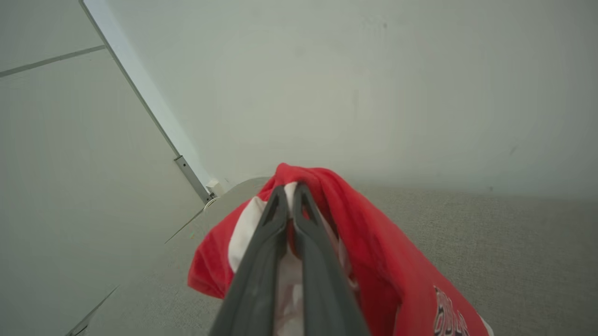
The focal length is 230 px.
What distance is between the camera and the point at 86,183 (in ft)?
2.641

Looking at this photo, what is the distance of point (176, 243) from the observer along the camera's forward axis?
1.457 ft

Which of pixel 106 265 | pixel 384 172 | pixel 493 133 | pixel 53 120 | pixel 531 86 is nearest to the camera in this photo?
pixel 531 86

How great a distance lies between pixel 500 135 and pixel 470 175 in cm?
9.0

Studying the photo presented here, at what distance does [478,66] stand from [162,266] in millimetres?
599

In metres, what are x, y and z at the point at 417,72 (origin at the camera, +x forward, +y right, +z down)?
(0.381, 0.197, -0.190)

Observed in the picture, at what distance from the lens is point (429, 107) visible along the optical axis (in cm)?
40.2

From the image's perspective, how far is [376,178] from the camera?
55.0 cm

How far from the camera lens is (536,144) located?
1.120 feet

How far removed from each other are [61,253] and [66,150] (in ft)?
1.156

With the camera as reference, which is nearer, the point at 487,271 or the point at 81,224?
the point at 487,271

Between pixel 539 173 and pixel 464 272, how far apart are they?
11.66 inches

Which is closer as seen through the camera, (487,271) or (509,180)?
(487,271)

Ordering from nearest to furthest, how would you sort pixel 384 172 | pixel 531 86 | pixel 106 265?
pixel 531 86
pixel 384 172
pixel 106 265

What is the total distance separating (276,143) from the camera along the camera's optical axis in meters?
0.688

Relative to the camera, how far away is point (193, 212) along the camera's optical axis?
1.102m

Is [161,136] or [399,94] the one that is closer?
[399,94]

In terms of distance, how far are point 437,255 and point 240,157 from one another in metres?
0.721

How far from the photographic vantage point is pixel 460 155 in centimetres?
41.7

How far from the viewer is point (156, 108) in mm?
907

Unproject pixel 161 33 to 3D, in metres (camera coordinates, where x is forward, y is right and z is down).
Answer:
(0.686, -0.419, -0.464)

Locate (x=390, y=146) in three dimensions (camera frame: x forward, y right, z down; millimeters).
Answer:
(486, 192, -84)

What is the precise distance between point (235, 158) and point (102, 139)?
0.501m
